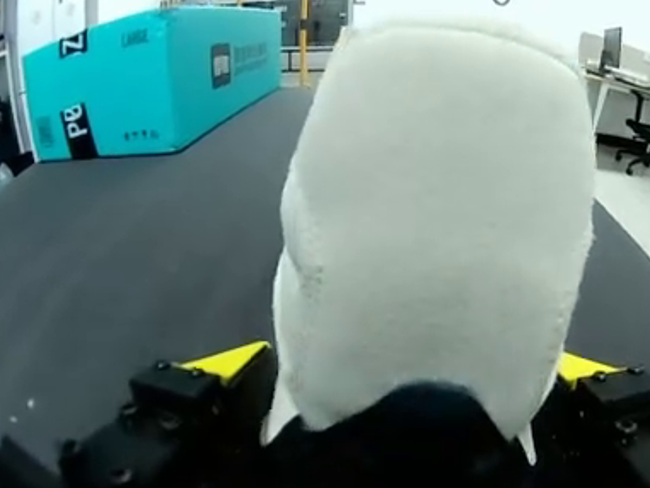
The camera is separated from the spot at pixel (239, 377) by 0.084 meters.
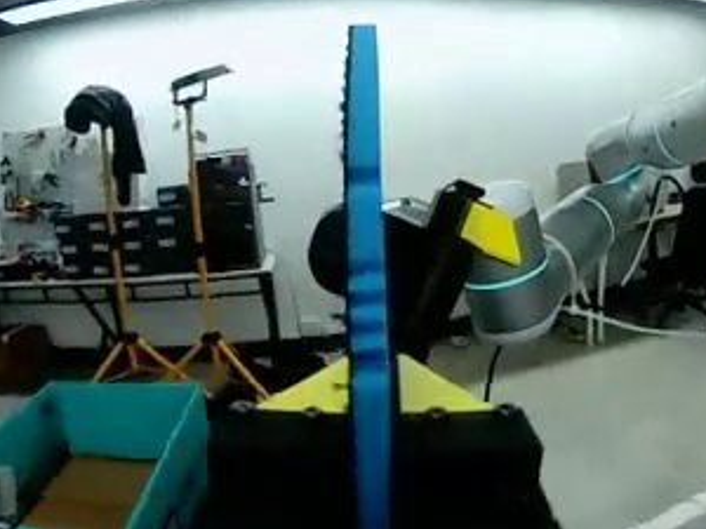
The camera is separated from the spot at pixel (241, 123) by 2.975 meters.
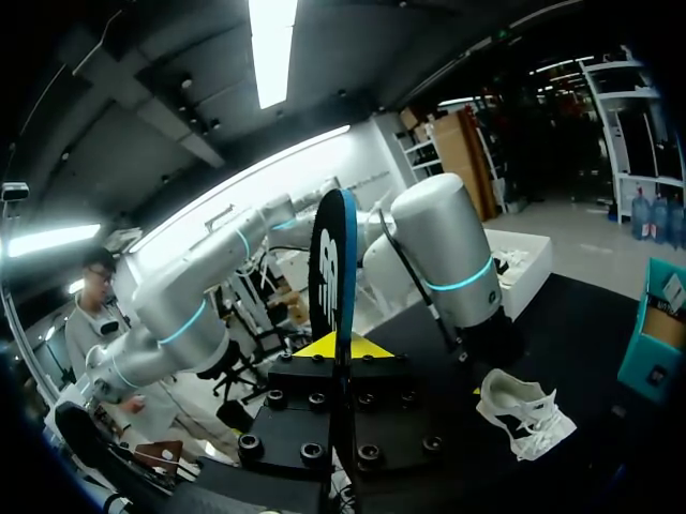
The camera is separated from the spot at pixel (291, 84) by 3.006 meters.
